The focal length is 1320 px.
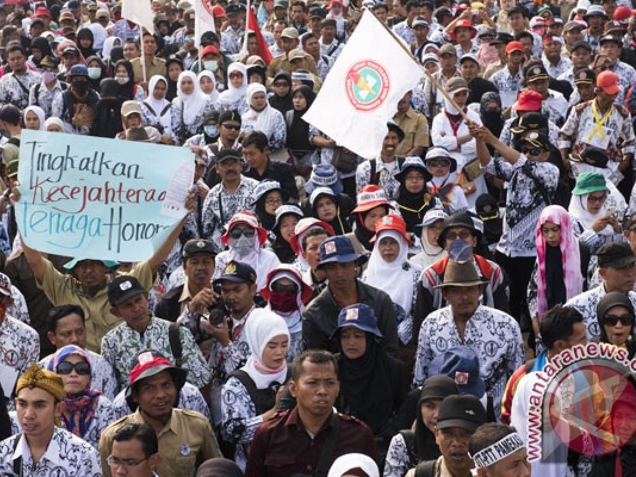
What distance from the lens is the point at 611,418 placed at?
6.01m

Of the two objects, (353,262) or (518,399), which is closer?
(518,399)

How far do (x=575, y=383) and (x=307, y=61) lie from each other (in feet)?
36.2

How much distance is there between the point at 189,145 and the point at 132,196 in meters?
4.63

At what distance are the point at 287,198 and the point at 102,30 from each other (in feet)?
31.9

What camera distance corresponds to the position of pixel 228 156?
11205mm

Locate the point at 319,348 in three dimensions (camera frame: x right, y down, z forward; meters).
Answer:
(0.01, 0.65, 7.85)

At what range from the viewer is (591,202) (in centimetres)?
1011

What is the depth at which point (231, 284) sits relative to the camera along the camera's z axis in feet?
26.9

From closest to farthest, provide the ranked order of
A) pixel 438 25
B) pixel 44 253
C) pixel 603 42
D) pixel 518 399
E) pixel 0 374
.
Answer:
pixel 518 399, pixel 0 374, pixel 44 253, pixel 603 42, pixel 438 25

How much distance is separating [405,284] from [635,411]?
3046mm

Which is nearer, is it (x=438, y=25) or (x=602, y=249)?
(x=602, y=249)

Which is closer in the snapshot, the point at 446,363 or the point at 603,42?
the point at 446,363

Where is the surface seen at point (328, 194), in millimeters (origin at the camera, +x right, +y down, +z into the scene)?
(86, -354, 10540)

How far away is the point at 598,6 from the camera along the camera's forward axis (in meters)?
17.8

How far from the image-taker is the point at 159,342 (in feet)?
25.5

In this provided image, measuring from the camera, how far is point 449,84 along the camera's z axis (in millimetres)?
13731

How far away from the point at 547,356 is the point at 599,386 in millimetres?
1219

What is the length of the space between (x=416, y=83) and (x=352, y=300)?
2.82m

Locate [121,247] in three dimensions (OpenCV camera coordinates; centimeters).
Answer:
(-127, 6, 856)

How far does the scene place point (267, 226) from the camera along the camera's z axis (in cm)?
1098

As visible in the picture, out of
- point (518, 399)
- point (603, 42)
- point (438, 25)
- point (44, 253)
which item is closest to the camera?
point (518, 399)

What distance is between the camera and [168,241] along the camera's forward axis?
8859mm
